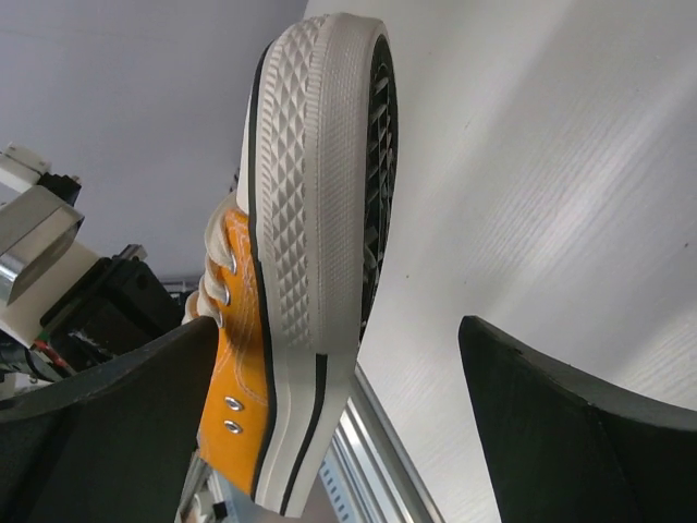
Q: What's the distance from the claw tips to the orange shoe located at column 296, row 240? [cm]
A: About 4.8 centimetres.
